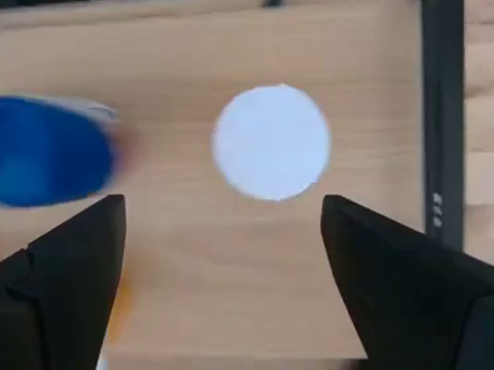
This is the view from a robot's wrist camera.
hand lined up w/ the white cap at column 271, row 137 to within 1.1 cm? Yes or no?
no
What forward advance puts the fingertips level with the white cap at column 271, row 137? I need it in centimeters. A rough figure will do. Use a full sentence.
The white cap at column 271, row 137 lies ahead of the gripper tips, along the gripper axis, by 6 cm.
